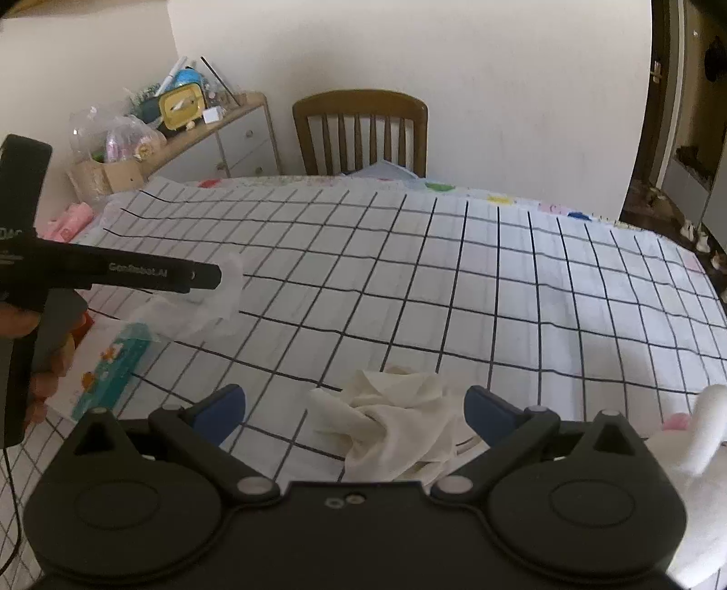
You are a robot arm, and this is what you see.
Q1. Depth estimate for the spot at (407,341), please. Report lengths in inches. Leave out the unit.
A1. 9.9

Q2. Hey, which is nearer the camera, the spot at (318,216) or the spot at (231,70)?
A2. spot at (318,216)

Q3. From the camera, how far is the spot at (541,420)? Report lengths in inches. Leave out the unit.
A3. 3.1

Q4. What's the distance from my viewpoint to the spot at (159,330)? Report lengths in inches. Leave out the unit.
A4. 11.0

Q5. Could you tell me how far apart the spot at (231,70) and the spot at (541,420) really are? Report lengths in inches. Leave out the unit.
A5. 51.1

